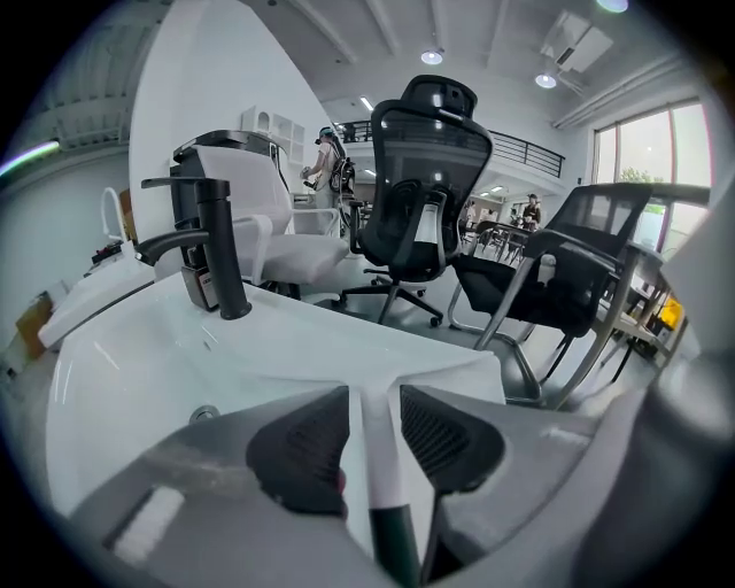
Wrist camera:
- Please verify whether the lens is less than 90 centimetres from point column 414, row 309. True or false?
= False.
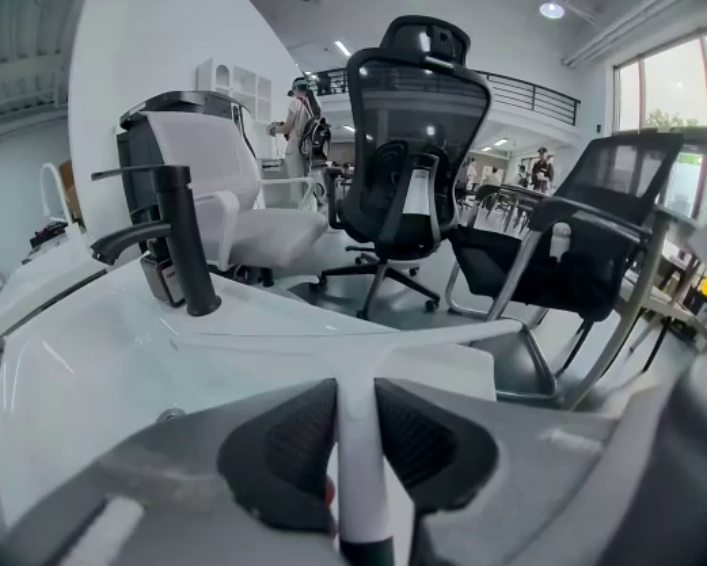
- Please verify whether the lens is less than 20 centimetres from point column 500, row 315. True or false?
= False.
